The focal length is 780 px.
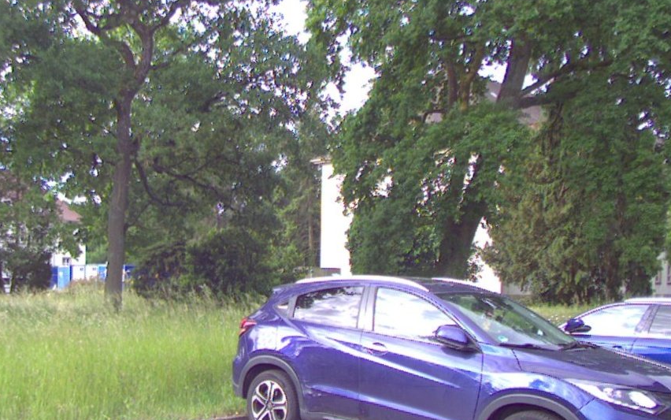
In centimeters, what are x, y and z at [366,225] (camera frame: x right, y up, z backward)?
(111, -59, -3037)

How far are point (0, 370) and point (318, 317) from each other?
3.16 metres

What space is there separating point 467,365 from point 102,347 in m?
4.09

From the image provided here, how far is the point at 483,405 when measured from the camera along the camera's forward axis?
20.3ft

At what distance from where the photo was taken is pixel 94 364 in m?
8.05

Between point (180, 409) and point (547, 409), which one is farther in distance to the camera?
point (180, 409)

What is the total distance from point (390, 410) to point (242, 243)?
27700 millimetres

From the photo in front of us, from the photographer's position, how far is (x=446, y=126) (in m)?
26.7

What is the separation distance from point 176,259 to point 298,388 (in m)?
27.4

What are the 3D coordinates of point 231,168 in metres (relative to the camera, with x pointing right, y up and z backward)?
(-3.79, 1.49, -28.87)

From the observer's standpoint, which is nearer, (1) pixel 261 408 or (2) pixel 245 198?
(1) pixel 261 408

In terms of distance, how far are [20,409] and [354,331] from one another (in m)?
3.13

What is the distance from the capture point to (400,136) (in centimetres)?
3474

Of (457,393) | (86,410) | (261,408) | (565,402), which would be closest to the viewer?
(565,402)

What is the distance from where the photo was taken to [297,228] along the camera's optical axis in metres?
71.2

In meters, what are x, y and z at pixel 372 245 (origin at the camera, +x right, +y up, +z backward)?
(1.27, -1.25, -29.27)

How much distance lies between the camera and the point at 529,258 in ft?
153

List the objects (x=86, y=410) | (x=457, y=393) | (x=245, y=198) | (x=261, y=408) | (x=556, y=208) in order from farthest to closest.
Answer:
1. (x=556, y=208)
2. (x=245, y=198)
3. (x=261, y=408)
4. (x=86, y=410)
5. (x=457, y=393)

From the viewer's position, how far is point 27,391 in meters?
6.97

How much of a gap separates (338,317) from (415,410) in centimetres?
144

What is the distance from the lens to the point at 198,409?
7.96 meters

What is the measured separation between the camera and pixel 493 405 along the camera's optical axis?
614cm

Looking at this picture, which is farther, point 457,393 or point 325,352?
point 325,352
